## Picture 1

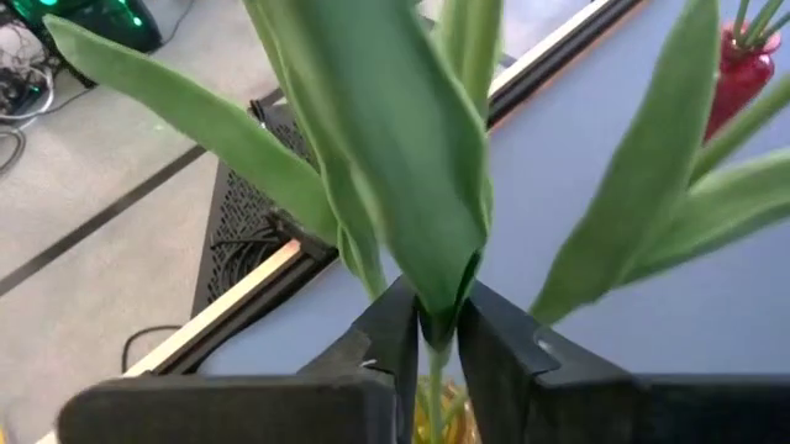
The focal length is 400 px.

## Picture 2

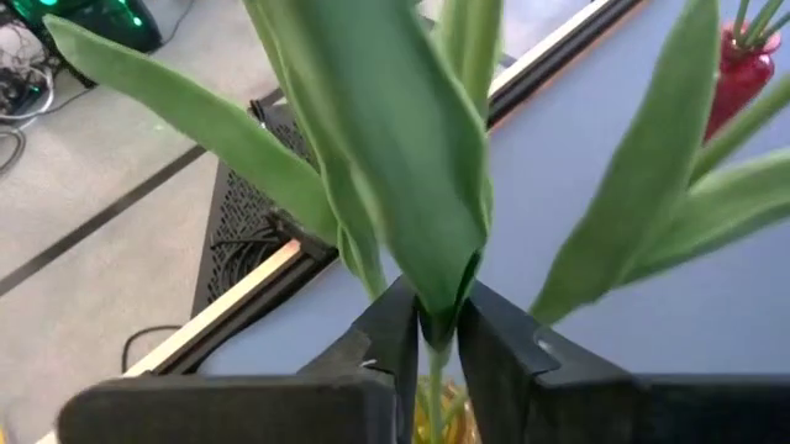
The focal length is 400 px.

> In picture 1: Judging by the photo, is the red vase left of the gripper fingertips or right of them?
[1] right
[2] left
[1] right
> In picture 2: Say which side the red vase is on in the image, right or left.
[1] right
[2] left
[1] right
